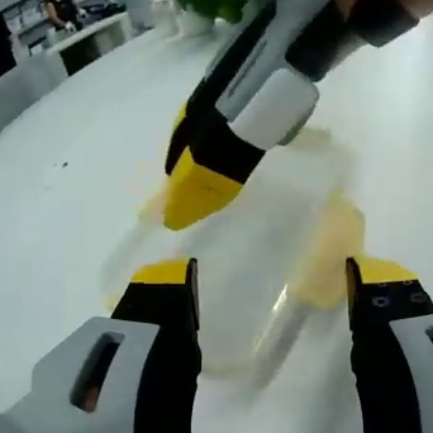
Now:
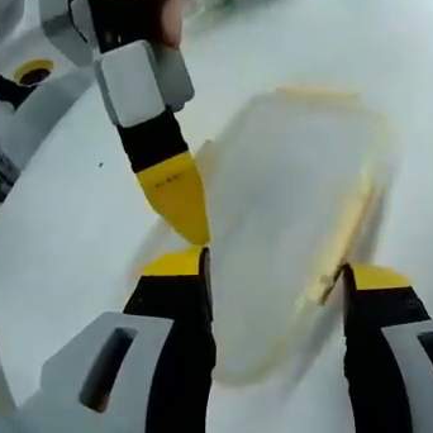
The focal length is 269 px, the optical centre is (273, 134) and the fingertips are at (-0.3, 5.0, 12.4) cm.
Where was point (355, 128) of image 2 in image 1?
[325, 162]
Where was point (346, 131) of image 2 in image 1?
[317, 164]
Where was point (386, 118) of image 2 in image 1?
[355, 156]
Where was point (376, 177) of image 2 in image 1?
[345, 206]
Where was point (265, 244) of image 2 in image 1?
[236, 259]
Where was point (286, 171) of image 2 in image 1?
[259, 194]
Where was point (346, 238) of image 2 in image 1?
[316, 257]
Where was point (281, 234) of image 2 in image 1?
[252, 251]
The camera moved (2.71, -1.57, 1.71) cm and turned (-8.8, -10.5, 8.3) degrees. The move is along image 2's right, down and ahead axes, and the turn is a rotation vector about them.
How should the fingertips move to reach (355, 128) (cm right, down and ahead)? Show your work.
Match in image 1: (325, 162)
Lens distortion: small
Corrected for the turn = (325, 162) rotated by (8.8, 10.5, -8.3) degrees = (379, 109)
Parallax in x = 379 - 355 = 24 px
Pixels from centre = 379 - 273 = 106 px
Depth = (focal length * move right - pixels from centre * move ahead) / parallax = (269 * 2.71 - 106 * 1.71) / 24 = (728.99 - 181.26) / 24 = 547.73 / 24 = 22.8 cm
Right of the camera ≈ 7.2 cm
Down from the camera ≈ -0.5 cm
From the fingertips = (right, down, depth) - fingertips = (7.2, -0.5, 22.8) - (-0.3, 5.0, 12.4) = (7.5, -5.5, 10.4) cm
Between the fingers? no
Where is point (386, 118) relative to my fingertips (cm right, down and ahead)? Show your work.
Match in image 1: (355, 156)
Lens distortion: too large to triangulate
Depth ≈ 22.8 cm
Right of the camera ≈ 10.3 cm
Down from the camera ≈ -1.5 cm
From the fingertips = (right, down, depth) - fingertips = (10.3, -1.5, 22.8) - (-0.3, 5.0, 12.4) = (10.6, -6.5, 10.4) cm
Between the fingers? no
